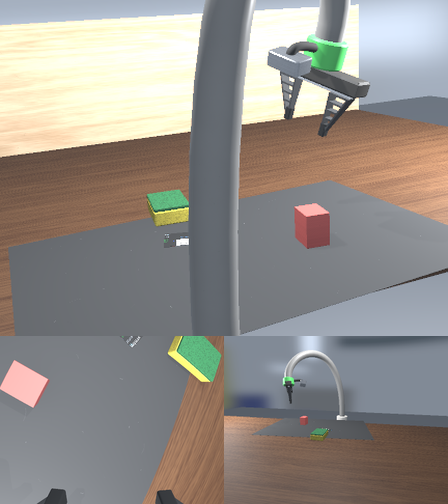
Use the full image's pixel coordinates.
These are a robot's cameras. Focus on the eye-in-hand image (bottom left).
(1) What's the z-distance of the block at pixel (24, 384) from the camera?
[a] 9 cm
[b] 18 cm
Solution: [b]
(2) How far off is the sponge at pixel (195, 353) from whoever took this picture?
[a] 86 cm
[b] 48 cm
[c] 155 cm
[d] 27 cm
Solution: [d]
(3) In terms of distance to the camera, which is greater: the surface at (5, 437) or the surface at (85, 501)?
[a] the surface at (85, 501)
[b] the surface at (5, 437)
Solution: [a]
